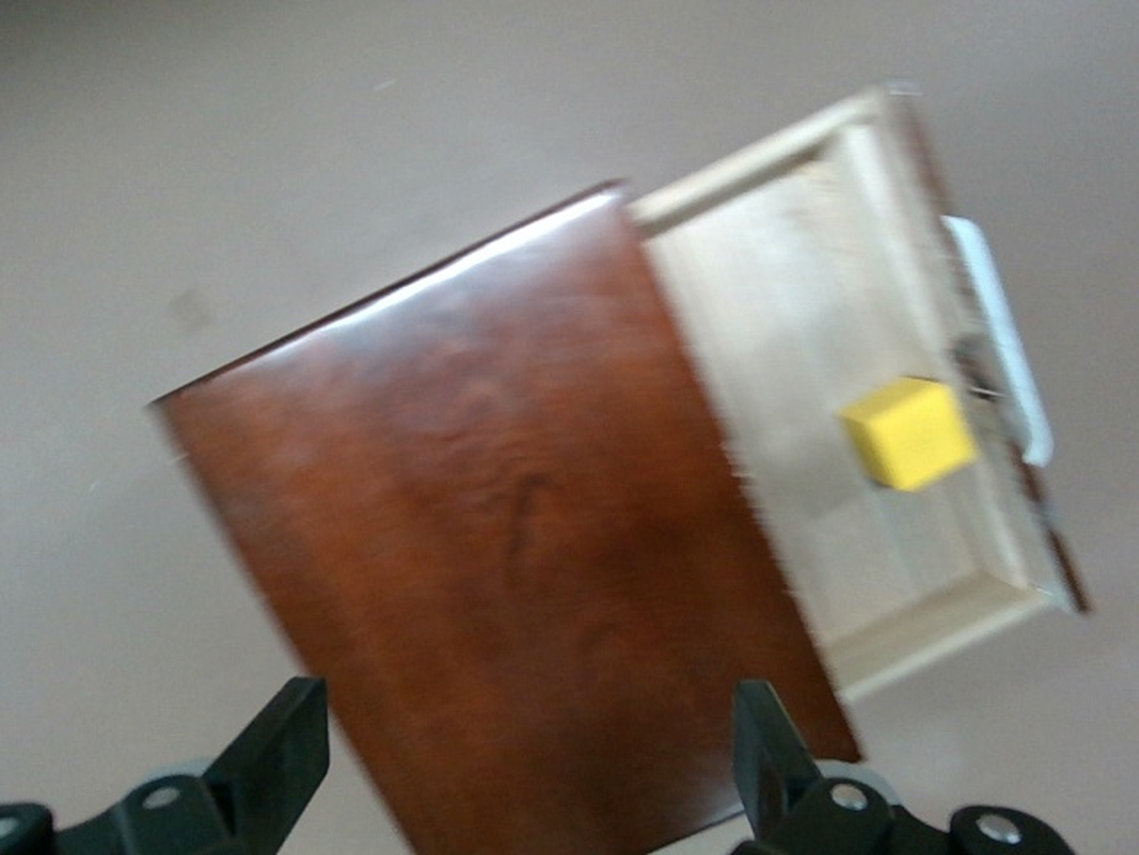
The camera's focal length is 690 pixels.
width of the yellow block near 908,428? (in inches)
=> 2.4 in
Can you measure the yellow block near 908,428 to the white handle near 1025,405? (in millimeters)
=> 62 mm
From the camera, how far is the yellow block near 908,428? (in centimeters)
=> 40.3 cm
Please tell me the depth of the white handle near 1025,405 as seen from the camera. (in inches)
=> 15.2 in
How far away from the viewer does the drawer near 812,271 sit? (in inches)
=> 16.7 in
